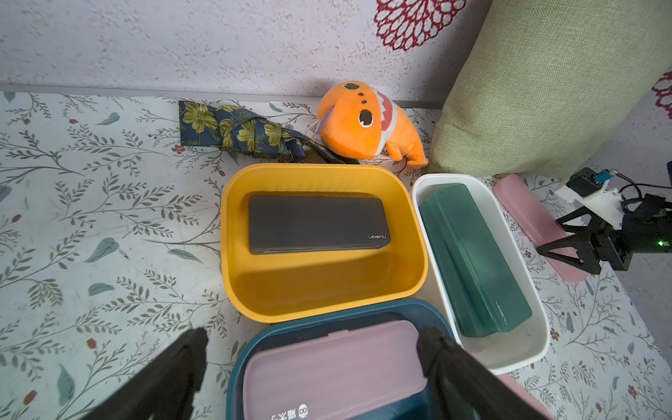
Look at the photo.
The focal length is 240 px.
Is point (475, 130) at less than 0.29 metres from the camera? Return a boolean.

false

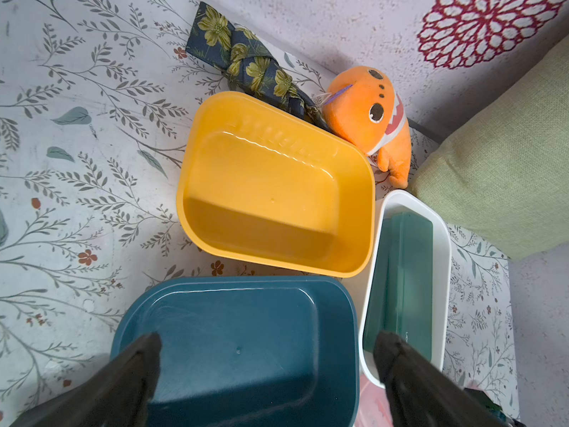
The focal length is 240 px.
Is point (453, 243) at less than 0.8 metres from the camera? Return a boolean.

true

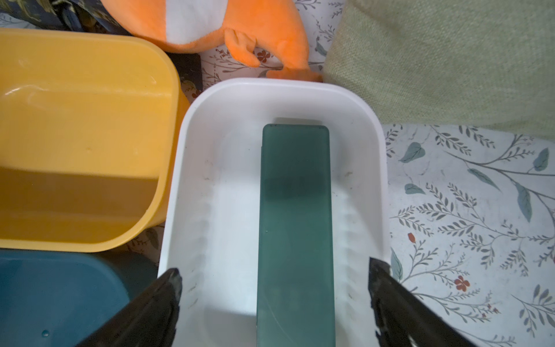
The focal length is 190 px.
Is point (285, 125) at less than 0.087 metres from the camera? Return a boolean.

false

